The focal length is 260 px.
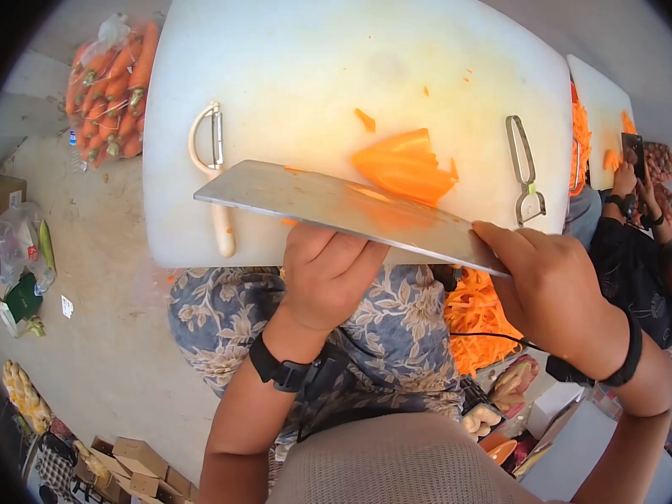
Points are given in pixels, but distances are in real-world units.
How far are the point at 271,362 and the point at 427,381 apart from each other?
0.243 meters

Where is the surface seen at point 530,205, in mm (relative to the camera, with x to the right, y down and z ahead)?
(257, -67, 268)

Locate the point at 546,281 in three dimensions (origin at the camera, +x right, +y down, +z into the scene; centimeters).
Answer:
(11.8, 1.5, 10.9)

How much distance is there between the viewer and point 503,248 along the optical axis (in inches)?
5.66

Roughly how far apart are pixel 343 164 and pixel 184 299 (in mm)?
204

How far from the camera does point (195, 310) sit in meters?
0.224

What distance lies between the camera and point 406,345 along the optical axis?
0.287 meters

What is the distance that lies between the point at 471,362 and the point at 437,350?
32.4 cm

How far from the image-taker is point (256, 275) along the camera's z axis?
329mm

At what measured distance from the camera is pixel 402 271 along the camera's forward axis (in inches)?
11.05

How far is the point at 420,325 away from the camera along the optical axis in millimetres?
289

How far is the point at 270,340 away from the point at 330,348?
73mm

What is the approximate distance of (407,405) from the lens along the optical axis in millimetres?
334

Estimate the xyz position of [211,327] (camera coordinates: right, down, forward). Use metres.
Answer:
(-0.124, 0.073, 0.227)

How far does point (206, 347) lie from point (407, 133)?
0.933 ft

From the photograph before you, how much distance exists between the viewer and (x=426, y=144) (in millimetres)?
211

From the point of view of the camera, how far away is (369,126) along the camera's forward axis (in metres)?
0.217
